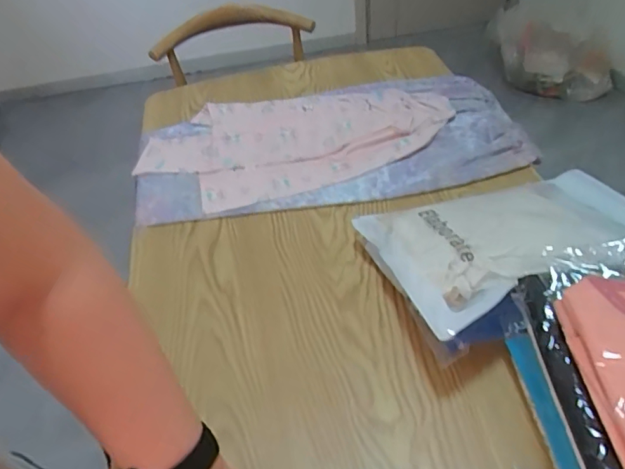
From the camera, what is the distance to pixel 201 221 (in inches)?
28.05

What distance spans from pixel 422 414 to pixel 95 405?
0.299m

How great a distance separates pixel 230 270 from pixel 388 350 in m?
0.232

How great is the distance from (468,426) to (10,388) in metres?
1.133

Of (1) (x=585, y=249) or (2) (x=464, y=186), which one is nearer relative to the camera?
(1) (x=585, y=249)

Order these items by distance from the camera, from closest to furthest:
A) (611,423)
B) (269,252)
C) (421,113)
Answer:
1. (611,423)
2. (269,252)
3. (421,113)

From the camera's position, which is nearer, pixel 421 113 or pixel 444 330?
pixel 444 330

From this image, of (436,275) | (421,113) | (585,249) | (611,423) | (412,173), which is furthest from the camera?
(421,113)

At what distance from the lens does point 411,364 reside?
51.9 cm

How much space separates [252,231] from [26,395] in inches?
33.93

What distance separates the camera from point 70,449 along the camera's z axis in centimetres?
118.4

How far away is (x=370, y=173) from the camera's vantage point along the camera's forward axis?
2.462 feet

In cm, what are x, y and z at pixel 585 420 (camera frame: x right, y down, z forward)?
(19.8, 13.5, 35.1)

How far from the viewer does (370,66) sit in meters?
1.017

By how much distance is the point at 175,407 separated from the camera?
362mm

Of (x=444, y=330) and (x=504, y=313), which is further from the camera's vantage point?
(x=504, y=313)

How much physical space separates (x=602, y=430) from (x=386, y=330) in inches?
9.62

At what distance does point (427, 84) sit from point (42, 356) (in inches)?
31.05

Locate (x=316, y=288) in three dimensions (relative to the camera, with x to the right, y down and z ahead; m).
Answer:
(0.006, 0.065, 0.605)

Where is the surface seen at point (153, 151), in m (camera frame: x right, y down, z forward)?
(-0.271, -0.143, 0.850)

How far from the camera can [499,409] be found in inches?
18.97

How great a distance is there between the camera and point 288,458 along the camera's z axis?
18.43 inches

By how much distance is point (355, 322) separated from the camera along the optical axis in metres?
0.567
